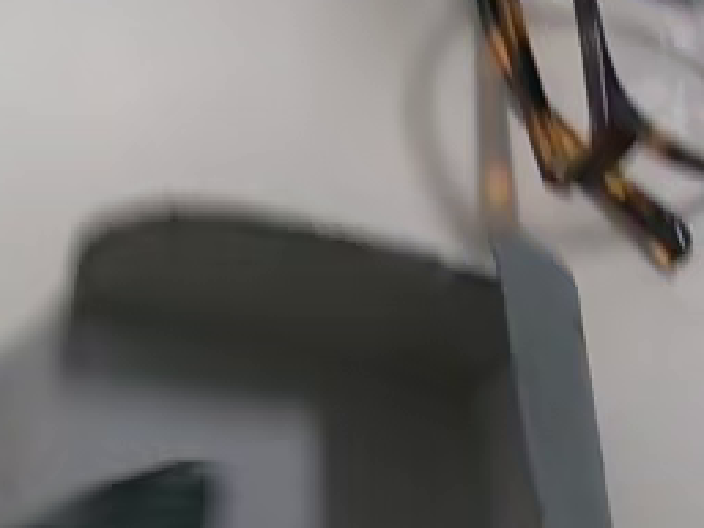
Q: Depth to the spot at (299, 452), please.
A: 13.0 cm.
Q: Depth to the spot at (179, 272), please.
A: 13.4 cm.
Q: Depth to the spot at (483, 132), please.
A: 16.9 cm.
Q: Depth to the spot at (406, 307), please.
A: 13.1 cm.
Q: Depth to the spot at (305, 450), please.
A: 13.0 cm.
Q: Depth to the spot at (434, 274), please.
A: 12.6 cm.
